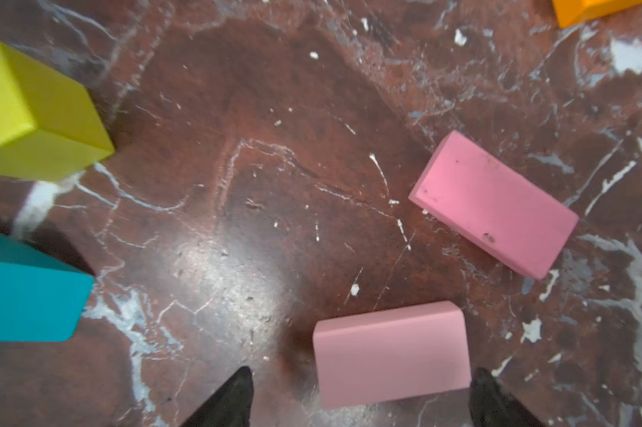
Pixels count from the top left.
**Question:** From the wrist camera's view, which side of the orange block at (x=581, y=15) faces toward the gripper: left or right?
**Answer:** left

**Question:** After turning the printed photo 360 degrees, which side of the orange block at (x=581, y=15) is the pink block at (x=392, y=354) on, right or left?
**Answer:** left

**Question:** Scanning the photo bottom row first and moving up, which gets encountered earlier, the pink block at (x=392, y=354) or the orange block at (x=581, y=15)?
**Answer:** the pink block

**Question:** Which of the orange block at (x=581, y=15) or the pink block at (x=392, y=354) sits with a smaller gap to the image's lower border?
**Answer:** the pink block

